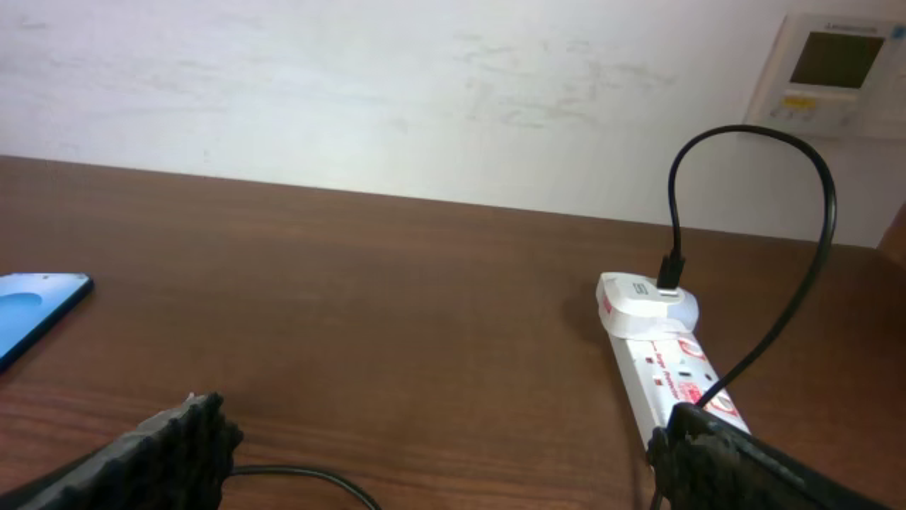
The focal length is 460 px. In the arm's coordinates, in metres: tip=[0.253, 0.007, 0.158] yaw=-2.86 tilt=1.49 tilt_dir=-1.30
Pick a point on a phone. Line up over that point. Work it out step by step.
Phone: pixel (38, 295)
Where the gripper would land: below the image
Offset right in the image: about -0.321 m
Offset up in the image: about 0.240 m
Image right, in the arm's axes = (cos(yaw), sin(yaw)) = (cos(-2.86), sin(-2.86)) = (-0.961, -0.278)
Image up, in the arm's axes = (-sin(yaw), cos(yaw)) = (0.278, -0.961)
Move = offset right * image right + offset up * image up = -0.321 * (-0.961, -0.278) + 0.240 * (0.278, -0.961) = (0.375, -0.141) m
Goal = tip + move = (0.253, 0.007) + (0.375, -0.141) = (0.628, -0.134) m
Length of the move = sqrt(0.375^2 + (-0.141)^2) = 0.401 m
Lined up before moving (within 0.02 m)? 0.401 >= 0.02, so no
